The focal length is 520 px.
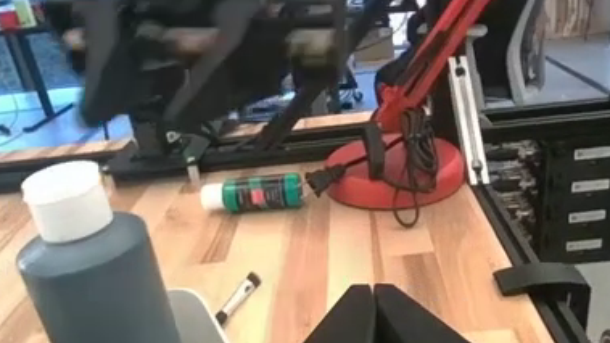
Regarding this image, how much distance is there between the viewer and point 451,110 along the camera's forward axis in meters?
0.574

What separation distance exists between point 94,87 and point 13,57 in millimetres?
4992

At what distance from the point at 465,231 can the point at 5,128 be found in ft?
14.850

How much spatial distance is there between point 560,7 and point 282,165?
16.293 feet

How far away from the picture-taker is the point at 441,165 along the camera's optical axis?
19.87 inches

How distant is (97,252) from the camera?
0.196 m

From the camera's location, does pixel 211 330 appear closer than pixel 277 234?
Yes

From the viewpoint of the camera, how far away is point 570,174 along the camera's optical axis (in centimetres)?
61.8

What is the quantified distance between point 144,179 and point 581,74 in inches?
154.63

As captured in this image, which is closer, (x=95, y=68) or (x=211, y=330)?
(x=211, y=330)

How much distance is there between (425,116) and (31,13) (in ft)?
14.667

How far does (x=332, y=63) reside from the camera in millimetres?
305

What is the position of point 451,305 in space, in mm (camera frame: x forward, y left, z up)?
(352, -102, -93)

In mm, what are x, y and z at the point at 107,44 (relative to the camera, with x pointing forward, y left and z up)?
(293, 107, 68)

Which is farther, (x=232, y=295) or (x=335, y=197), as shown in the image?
(x=335, y=197)

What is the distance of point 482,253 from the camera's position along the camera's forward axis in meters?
0.407

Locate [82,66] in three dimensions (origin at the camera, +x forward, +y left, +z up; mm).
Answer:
(327, 134, 63)

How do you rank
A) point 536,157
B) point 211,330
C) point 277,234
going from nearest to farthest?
1. point 211,330
2. point 277,234
3. point 536,157

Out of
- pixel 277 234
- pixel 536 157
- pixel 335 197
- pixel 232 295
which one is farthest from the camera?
pixel 536 157

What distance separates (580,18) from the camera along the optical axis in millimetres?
4769

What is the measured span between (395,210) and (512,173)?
0.252 metres

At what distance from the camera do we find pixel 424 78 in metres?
0.529

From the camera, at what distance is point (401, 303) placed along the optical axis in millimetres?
91
